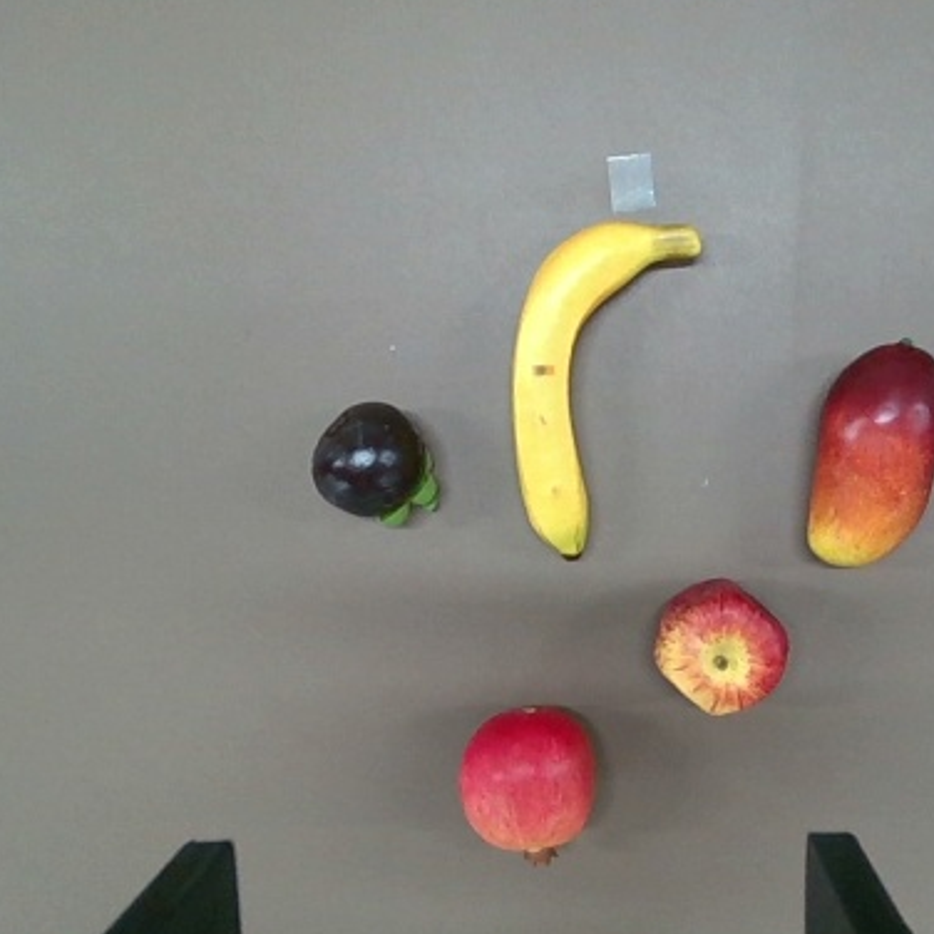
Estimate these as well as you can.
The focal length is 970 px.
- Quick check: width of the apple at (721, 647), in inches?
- I'd say 2.7 inches.
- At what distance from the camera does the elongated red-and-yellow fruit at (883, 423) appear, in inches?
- Approximately 19.0 inches.
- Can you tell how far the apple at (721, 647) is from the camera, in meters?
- Somewhere near 0.501 meters.
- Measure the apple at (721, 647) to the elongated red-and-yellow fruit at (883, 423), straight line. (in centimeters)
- Looks like 14.0 centimeters.
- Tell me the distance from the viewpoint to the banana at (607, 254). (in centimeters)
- It's roughly 50.7 centimeters from the lens.
